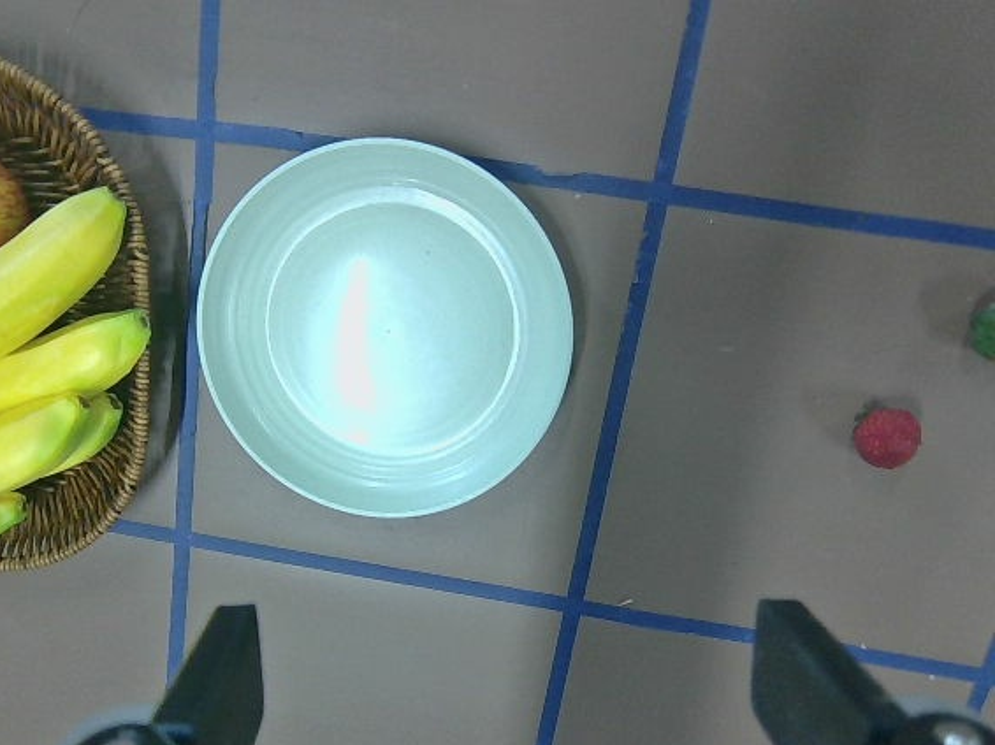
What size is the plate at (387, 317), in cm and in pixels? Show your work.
Physical size ≈ 19.8 cm
Edges: (384, 137), (384, 515)
Size in pixels = 515 - 137 = 378 px
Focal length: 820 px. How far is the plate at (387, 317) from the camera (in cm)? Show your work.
Distance = focal length · physical size / size in pixels = 820 · 19.8 / 378 = 43.0 cm
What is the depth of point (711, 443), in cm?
45.0
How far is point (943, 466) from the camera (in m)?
0.440
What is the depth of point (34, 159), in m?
0.436
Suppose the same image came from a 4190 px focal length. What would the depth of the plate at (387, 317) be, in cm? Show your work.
Distance = focal length · physical size / size in pixels = 4190 · 19.8 / 378 = 219.5 cm
